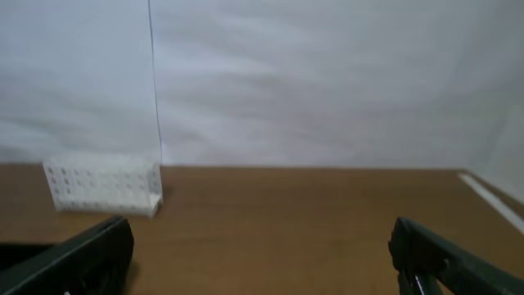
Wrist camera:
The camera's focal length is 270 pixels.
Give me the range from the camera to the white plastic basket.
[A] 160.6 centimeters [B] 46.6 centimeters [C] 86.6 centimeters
B

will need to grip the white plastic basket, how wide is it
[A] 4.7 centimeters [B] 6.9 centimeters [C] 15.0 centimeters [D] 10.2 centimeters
D

